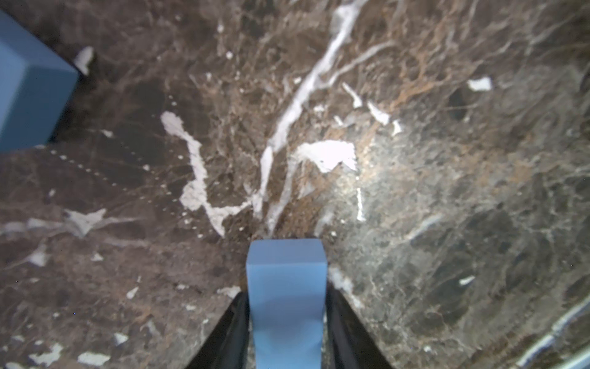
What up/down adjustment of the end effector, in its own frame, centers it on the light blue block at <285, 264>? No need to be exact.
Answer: Should be 3 cm up.
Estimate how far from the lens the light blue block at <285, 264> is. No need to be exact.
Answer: 7 cm or so.
